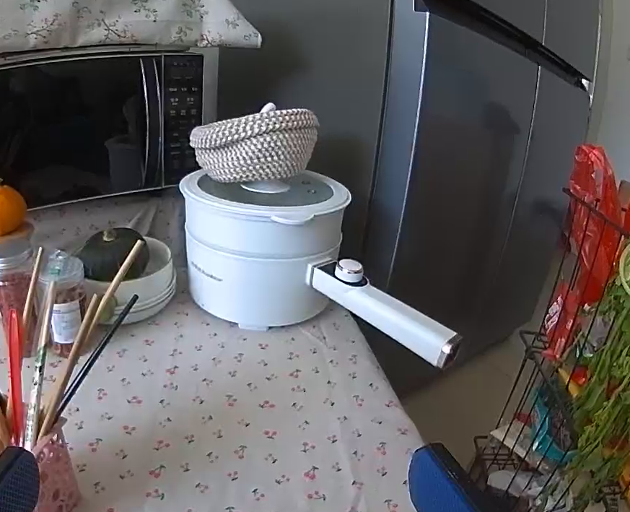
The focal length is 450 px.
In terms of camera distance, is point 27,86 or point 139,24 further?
point 139,24

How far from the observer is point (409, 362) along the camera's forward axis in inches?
35.60

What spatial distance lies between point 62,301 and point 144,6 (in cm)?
46.9

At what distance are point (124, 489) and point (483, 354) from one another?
3.446 feet

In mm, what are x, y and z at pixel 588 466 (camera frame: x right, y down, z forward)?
(236, 156, 287)

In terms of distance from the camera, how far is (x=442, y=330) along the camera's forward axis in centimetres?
47.7

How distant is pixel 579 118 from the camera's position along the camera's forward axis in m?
1.043

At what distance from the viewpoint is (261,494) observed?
14.36 inches

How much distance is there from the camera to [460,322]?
0.964 m

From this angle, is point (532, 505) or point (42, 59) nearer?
point (532, 505)

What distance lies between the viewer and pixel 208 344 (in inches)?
22.16

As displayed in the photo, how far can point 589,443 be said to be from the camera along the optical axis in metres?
0.291

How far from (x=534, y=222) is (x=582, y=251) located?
2.273 ft

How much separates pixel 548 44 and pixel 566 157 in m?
0.360

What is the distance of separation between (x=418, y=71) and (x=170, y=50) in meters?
0.393

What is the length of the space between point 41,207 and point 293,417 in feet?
1.696

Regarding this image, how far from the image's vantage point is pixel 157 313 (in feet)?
1.987

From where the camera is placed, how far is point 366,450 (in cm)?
43.5

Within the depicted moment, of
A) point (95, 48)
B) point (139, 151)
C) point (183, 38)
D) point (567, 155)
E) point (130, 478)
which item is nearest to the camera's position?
point (130, 478)

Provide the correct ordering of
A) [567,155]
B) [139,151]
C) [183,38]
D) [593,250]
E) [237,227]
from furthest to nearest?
[567,155], [139,151], [183,38], [237,227], [593,250]

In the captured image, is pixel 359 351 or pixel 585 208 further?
pixel 359 351

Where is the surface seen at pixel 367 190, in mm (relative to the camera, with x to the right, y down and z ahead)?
(88, -108, 725)

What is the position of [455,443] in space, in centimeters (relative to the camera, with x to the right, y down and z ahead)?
(31.3, 37.9, 85.6)
